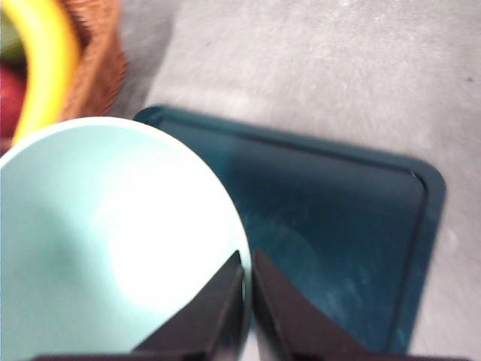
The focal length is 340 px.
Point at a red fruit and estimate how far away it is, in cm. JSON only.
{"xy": [12, 80], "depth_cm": 30.3}
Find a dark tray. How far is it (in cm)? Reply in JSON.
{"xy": [344, 216], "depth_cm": 25.4}
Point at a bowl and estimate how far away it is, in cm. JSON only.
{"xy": [121, 223], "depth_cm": 17.2}
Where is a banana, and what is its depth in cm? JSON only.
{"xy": [42, 22], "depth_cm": 28.5}
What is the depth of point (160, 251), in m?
0.17
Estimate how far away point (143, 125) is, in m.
0.13
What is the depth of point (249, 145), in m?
0.29
